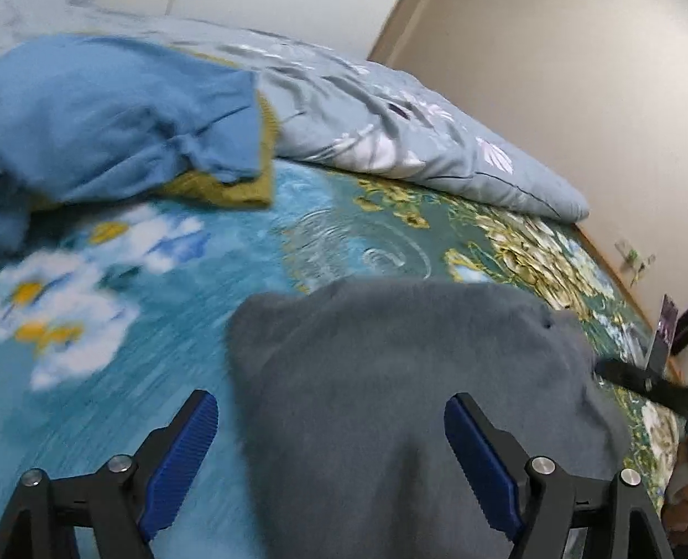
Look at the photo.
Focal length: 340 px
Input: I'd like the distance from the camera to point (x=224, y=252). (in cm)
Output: 22.8 cm
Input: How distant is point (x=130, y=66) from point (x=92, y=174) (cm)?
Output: 12.1 cm
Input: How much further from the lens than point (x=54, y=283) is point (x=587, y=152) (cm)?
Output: 135.8 cm
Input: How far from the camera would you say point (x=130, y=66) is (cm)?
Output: 20.8 cm
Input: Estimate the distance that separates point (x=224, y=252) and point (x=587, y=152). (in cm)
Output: 211.9 cm
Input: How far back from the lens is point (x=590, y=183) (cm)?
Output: 153.0 cm
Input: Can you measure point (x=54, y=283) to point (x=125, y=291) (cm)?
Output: 5.2 cm
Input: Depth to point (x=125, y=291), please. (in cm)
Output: 17.5 cm
